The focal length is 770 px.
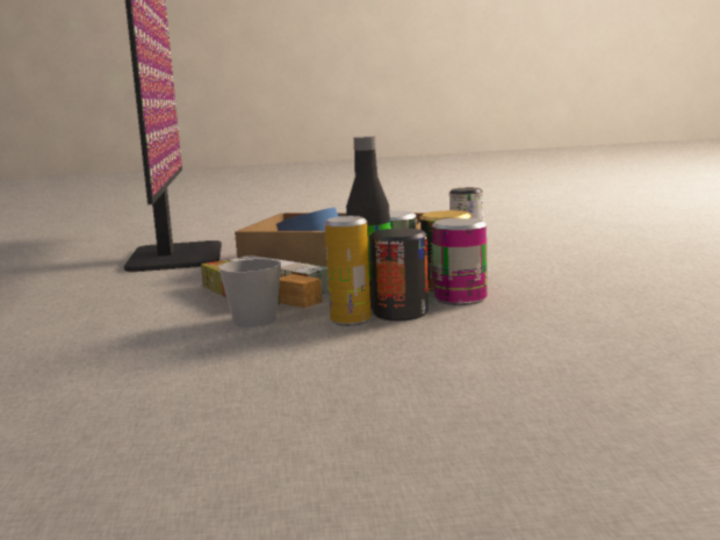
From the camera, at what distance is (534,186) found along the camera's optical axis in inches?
89.13

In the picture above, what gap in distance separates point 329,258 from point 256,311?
119 mm

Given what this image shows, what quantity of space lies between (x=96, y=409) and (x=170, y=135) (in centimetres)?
86.2

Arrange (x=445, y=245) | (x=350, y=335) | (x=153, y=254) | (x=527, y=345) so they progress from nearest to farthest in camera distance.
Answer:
1. (x=527, y=345)
2. (x=350, y=335)
3. (x=445, y=245)
4. (x=153, y=254)

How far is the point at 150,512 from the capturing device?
54.9 centimetres

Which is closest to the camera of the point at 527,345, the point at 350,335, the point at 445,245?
the point at 527,345

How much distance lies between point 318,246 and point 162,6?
26.50 inches

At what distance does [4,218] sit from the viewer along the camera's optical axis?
212.9cm

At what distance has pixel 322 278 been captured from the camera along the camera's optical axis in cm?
113.1

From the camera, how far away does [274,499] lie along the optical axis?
0.558m

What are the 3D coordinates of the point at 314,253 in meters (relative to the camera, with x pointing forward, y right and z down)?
(1.241, -0.074, -0.026)

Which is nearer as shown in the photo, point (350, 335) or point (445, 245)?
point (350, 335)

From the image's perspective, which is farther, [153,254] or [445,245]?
[153,254]

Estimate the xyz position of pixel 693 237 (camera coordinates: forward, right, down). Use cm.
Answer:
(141.8, 61.7, -6.0)

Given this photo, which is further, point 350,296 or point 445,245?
point 445,245

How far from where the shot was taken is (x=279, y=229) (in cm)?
134.1

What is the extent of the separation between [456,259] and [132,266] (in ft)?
2.054

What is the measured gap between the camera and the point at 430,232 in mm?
1103

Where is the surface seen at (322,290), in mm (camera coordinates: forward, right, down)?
(1134, -56, 31)

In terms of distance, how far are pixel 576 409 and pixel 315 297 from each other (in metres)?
0.476

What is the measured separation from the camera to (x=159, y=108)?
1347mm

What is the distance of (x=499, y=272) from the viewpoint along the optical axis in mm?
1222

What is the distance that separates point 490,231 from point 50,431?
3.484 ft
